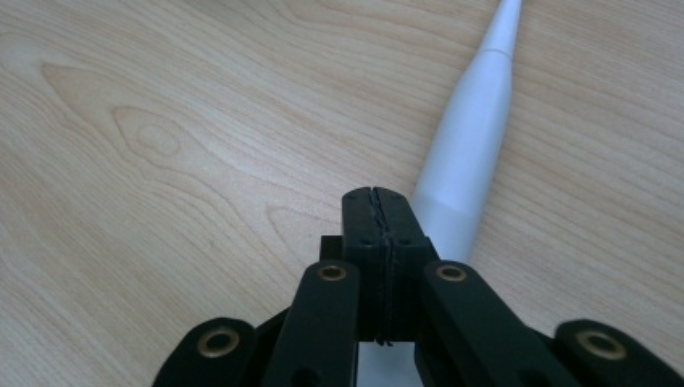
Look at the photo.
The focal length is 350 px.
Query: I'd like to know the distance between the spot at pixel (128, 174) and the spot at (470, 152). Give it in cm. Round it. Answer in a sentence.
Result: The straight-line distance between the spot at pixel (128, 174) and the spot at (470, 152) is 15 cm.
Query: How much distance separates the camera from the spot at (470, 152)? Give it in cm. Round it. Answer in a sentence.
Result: The camera sees the spot at (470, 152) at a depth of 13 cm.
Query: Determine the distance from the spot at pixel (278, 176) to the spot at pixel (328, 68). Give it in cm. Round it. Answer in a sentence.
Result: Between the spot at pixel (278, 176) and the spot at pixel (328, 68), the distance is 6 cm.
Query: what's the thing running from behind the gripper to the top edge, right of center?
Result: A smooth white tapered object, pen-like
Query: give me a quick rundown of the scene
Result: A black gripper with its jaws together is at the bottom of the view, over a light wood-grain surface. A smooth white object that tapers to a narrow end runs from behind the gripper up toward the top right. The rest of the surface in view is clear.
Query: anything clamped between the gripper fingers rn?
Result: No, nothing visible between them
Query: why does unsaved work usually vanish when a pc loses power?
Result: It's typically held in RAM, which loses its contents without power.
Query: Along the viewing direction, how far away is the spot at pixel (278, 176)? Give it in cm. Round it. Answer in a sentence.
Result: From the lens, the spot at pixel (278, 176) is about 15 cm away.
